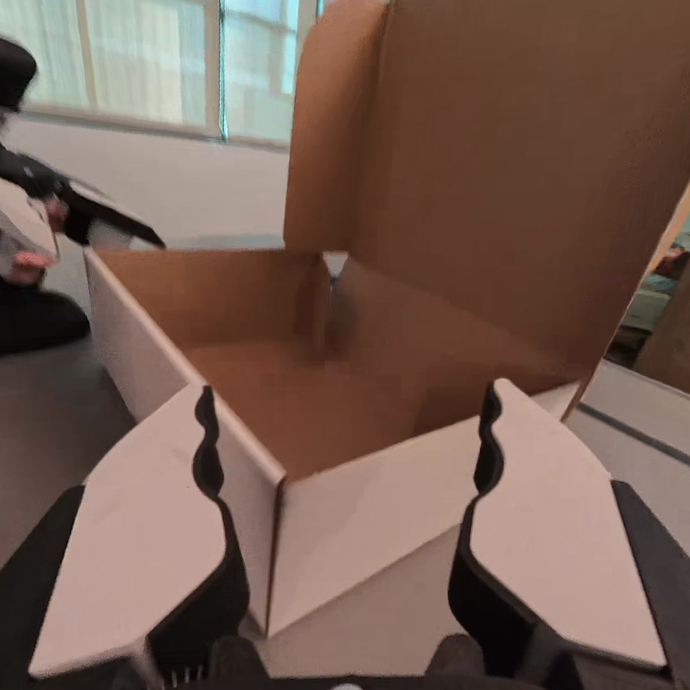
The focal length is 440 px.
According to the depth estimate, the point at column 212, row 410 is 12.1 cm from the camera.
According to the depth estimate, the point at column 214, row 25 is 299.9 cm from the camera.
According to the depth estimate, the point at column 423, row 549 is 26.4 cm from the camera.
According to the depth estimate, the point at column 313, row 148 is 42.7 cm from the camera.
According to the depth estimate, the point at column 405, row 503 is 21.5 cm from the camera.
